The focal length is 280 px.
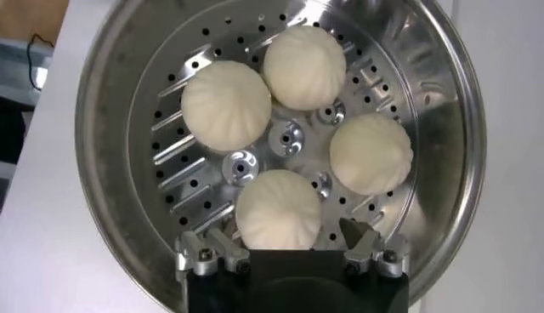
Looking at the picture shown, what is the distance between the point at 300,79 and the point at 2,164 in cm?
95.9

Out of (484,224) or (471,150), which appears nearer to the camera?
(471,150)

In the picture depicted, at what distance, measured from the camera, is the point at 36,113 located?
0.37 metres

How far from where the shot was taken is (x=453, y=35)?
0.23m

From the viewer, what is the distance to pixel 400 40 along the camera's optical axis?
267 mm

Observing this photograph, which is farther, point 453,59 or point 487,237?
point 487,237

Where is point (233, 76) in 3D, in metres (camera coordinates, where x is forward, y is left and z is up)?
(0.229, 0.035, 0.066)

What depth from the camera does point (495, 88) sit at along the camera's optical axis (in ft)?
1.45

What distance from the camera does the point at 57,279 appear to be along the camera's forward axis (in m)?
0.35

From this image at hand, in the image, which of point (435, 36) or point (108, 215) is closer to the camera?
point (108, 215)

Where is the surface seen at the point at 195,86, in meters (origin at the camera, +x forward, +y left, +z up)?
(0.227, 0.065, 0.058)

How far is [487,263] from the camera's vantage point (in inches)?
16.62

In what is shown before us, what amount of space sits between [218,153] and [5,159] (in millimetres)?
836

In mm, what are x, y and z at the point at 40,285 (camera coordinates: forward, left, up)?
(345, 293, -159)

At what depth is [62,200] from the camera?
1.183ft

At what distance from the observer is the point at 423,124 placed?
0.28 m

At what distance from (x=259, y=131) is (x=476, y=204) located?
187mm

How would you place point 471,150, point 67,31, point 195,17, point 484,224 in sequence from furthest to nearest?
point 484,224
point 67,31
point 195,17
point 471,150

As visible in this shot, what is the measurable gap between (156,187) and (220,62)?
121mm

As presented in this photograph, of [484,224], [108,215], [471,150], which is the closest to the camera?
[108,215]

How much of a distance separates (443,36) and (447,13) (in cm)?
35.5

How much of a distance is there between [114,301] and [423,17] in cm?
46.9

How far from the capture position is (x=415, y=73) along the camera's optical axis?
0.27 meters
